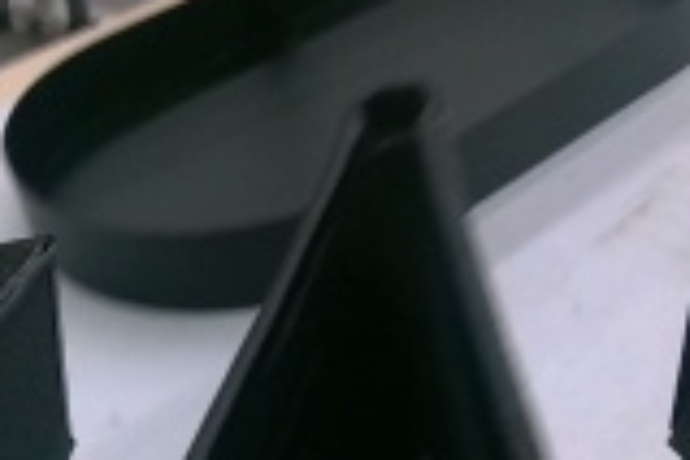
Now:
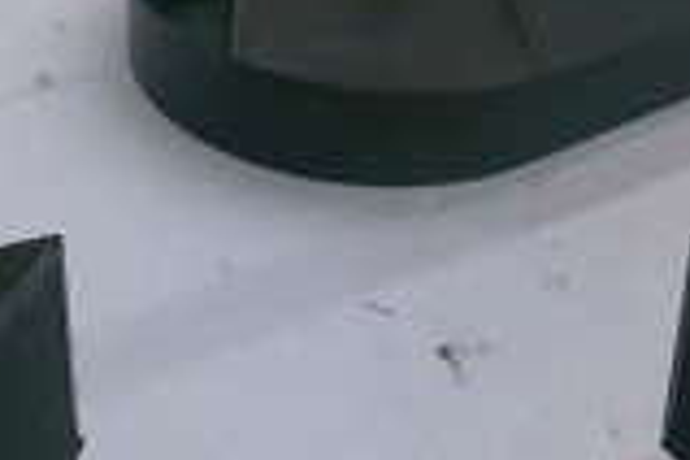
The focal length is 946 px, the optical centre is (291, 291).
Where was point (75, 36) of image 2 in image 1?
out of view
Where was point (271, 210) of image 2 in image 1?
[158, 354]
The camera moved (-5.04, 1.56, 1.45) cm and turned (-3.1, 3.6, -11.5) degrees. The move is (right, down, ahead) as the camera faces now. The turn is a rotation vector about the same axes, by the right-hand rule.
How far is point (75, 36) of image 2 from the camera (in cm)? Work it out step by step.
Same point in image 1: out of view, so can't triangulate
Estimated depth ≈ 31.3 cm
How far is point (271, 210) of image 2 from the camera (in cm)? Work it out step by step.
Same point in image 1: (158, 354)
Lens distortion: small
Corrected for the turn = (158, 354) rotated by (3.1, -3.6, 11.5) degrees = (92, 269)
Disparity in x = 92 − 271 = -179 px
Pixels from centre = 92 − 291 = -199 px
Depth = (focal length × move right − pixels from centre × move ahead) ÷ disparity = (946 × (-5.04) − (-199) × 1.45) ÷ (-179) = (-4767.84 − (-288.55)) ÷ (-179) = -4479.29 ÷ (-179) = 25.0 cm
